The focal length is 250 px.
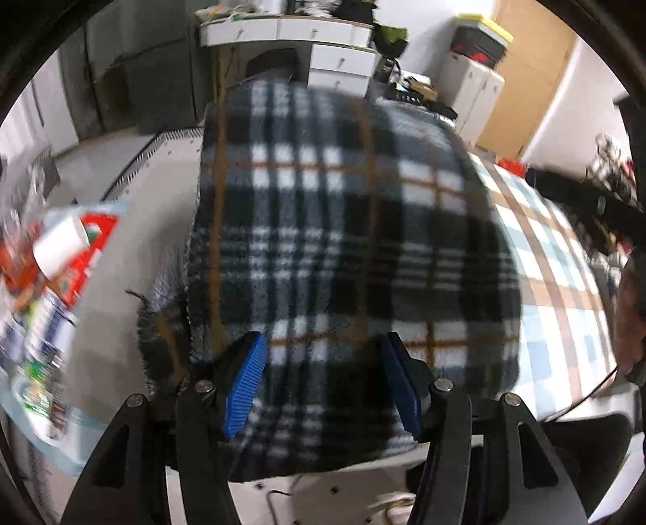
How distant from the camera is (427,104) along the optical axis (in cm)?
89.7

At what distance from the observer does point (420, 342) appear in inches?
4.41

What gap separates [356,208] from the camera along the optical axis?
0.344 feet

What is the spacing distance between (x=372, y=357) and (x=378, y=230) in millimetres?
57

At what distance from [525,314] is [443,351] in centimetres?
15.6

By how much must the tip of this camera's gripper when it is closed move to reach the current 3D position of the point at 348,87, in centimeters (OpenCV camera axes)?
(13.9, -103.7, 90.9)

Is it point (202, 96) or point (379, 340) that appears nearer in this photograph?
point (379, 340)

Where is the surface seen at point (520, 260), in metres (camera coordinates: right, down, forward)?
(0.228, -0.020, 0.221)

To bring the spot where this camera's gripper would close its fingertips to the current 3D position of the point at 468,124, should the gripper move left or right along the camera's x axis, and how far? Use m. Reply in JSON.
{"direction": "right", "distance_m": 0.869}

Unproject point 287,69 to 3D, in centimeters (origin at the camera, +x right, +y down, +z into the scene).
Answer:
(-19.2, -114.9, 101.5)

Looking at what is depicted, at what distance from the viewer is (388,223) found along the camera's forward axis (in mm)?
107

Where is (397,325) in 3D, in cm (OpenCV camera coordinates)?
(3.6, 2.3, 11.4)

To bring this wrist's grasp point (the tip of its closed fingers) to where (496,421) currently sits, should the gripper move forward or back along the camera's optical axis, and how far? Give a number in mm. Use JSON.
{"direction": "back", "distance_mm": 76}

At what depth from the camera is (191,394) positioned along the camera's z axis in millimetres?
69

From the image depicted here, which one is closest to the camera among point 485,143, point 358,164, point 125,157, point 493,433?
point 493,433

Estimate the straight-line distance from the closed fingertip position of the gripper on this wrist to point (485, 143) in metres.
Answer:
2.38

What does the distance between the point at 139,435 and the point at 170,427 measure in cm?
1.5

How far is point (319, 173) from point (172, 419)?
11.1 centimetres

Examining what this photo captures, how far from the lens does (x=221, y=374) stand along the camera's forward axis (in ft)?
0.26

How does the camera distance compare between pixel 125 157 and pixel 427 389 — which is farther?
pixel 125 157

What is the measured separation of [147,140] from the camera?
0.96 m

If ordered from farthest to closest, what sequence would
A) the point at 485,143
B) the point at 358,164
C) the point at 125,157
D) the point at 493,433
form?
the point at 485,143 > the point at 125,157 > the point at 358,164 > the point at 493,433

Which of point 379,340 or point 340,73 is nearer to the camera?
point 379,340

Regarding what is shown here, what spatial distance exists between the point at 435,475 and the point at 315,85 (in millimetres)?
1452

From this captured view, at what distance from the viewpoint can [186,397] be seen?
0.07 metres

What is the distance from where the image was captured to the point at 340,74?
3.198ft

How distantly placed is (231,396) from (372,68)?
1.44 metres
